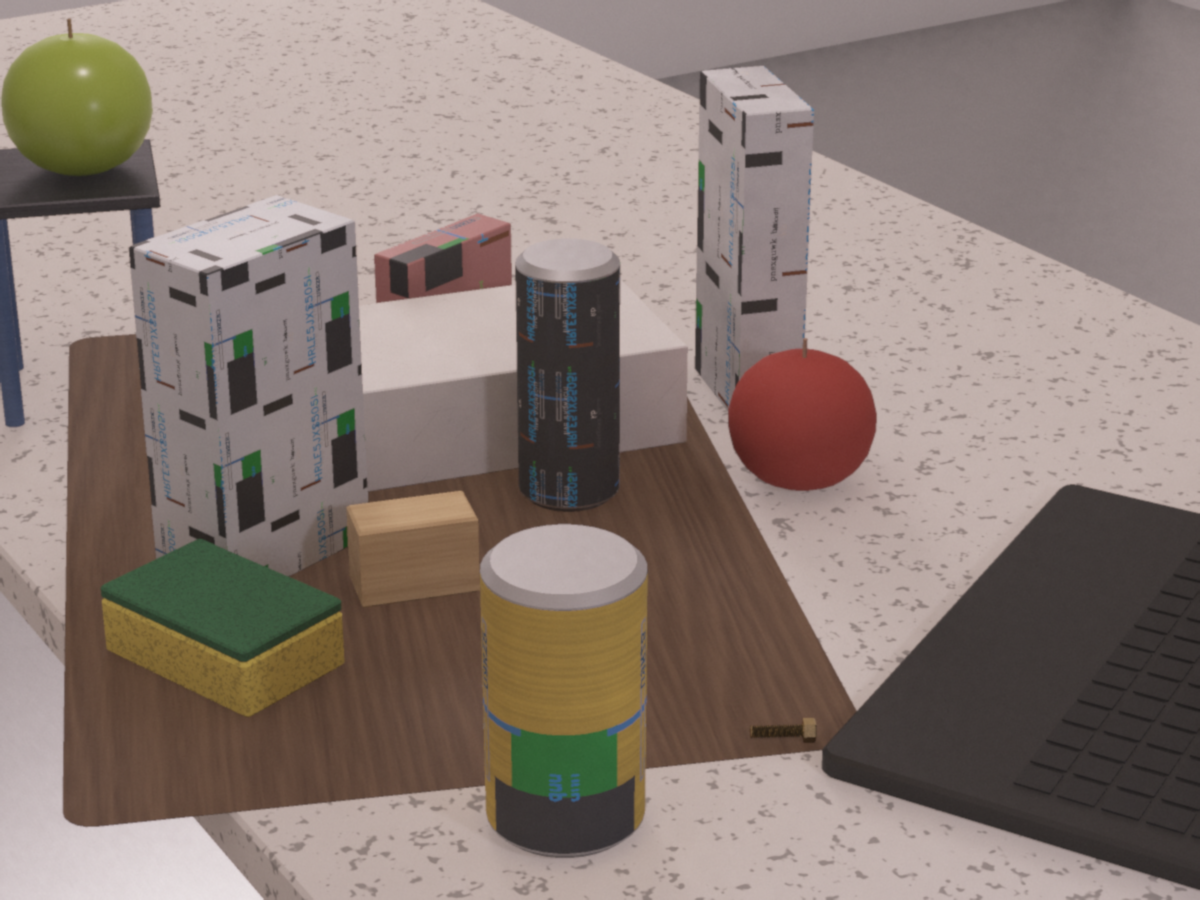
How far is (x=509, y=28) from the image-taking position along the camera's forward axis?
81.87 inches

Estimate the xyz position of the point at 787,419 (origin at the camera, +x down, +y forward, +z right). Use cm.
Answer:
(-1.6, 124.5, 9.6)

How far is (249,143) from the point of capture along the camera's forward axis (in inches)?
71.01

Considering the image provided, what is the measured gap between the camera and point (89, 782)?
1.037 m

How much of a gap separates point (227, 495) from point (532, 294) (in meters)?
0.184

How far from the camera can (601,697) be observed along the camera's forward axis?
0.954 metres

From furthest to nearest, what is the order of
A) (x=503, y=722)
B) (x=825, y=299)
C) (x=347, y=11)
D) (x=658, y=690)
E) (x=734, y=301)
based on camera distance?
(x=347, y=11) → (x=825, y=299) → (x=734, y=301) → (x=658, y=690) → (x=503, y=722)

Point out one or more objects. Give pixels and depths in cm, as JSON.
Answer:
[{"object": "box", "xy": [750, 223], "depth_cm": 130.8}, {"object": "block", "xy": [413, 548], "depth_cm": 116.6}]

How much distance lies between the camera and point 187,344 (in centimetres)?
112.8

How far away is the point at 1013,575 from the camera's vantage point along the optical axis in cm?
117.8

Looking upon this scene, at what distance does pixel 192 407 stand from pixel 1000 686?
0.394 metres

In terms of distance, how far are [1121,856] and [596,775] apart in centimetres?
21.4

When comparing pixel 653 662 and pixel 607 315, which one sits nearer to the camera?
pixel 653 662

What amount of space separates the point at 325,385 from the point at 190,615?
14.5cm

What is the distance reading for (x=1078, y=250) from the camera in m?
3.585

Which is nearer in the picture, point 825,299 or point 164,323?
point 164,323

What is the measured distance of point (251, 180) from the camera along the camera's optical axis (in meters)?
1.730

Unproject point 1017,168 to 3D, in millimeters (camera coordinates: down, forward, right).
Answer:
(-452, 3915, 670)
